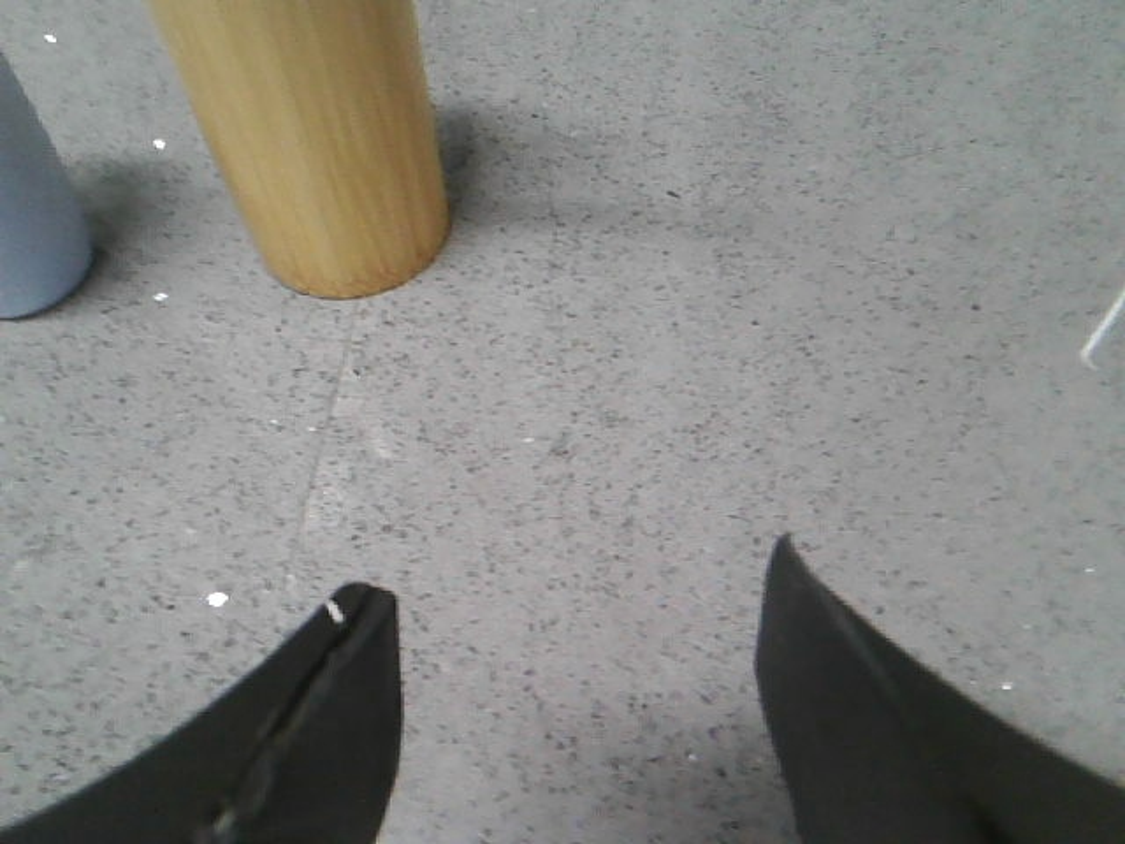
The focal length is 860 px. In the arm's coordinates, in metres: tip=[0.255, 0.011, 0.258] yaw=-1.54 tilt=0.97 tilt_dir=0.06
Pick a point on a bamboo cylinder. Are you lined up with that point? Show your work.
Bamboo cylinder: at (310, 101)
Where the gripper would land, going straight down: (608, 831)
Error right in the picture ≈ -0.079 m
Error up in the picture ≈ 0.188 m
Picture right, in the arm's axes = (cos(yaw), sin(yaw)) = (cos(-1.54), sin(-1.54)) = (0.031, -1.000)
Picture up, in the arm's axes = (-sin(yaw), cos(yaw)) = (1.000, 0.031)
Move = error right · picture right + error up · picture up = -0.079 · (0.031, -1.000) + 0.188 · (1.000, 0.031) = (0.186, 0.085) m
Goal = tip + move = (0.255, 0.011) + (0.186, 0.085) = (0.441, 0.096) m
Distance to move = √(0.186² + 0.085²) = 0.205 m
Lined up (within 0.02 m)? 0.205 ≥ 0.02, so no
